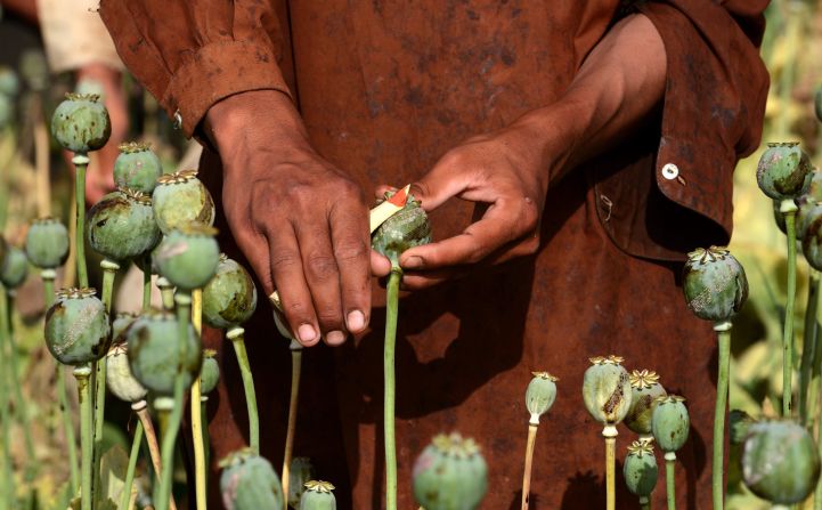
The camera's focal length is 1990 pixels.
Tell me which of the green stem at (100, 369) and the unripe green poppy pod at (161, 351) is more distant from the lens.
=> The green stem
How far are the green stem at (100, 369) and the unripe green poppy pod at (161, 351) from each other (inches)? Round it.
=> 13 inches
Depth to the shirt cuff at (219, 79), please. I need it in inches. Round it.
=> 58 inches
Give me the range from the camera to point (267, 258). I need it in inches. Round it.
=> 54 inches
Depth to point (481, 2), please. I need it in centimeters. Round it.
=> 156 centimeters
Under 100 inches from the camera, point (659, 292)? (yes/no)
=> Yes
